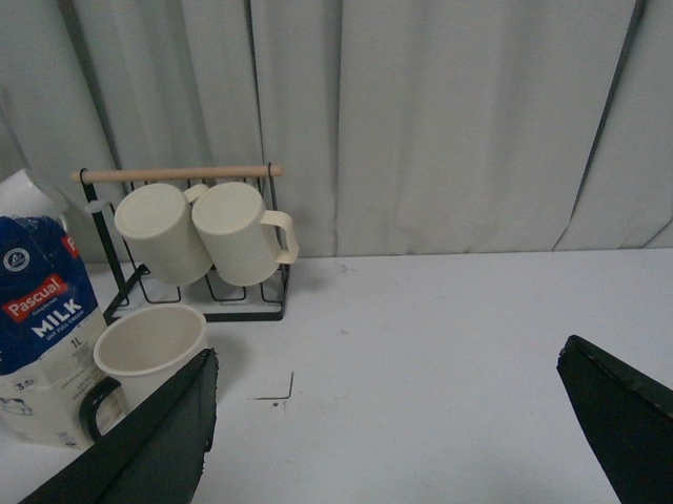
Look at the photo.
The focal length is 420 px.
(1) Where does the cup at (232,219) sit, left or right, with respect to the gripper?
Solution: left
(2) What is the forward (approach-axis) distance from the jaw tips to the cup at (232,219), in millimeters?
Solution: 308
